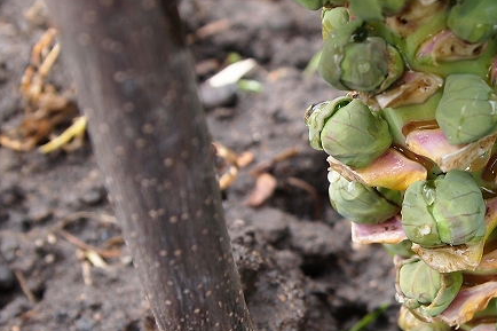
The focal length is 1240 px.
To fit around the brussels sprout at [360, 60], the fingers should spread 2.6 centimeters.
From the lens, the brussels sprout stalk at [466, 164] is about 40.7 centimeters away.
